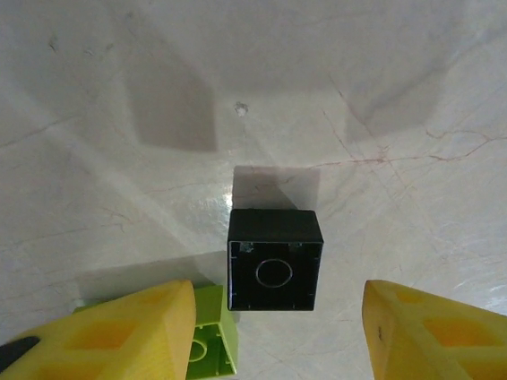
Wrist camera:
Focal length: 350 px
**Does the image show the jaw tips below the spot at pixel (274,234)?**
yes

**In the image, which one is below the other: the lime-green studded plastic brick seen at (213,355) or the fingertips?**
the lime-green studded plastic brick seen at (213,355)

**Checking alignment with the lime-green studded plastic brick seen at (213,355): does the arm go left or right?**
left

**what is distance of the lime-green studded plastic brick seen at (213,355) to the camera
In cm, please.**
14.2 cm

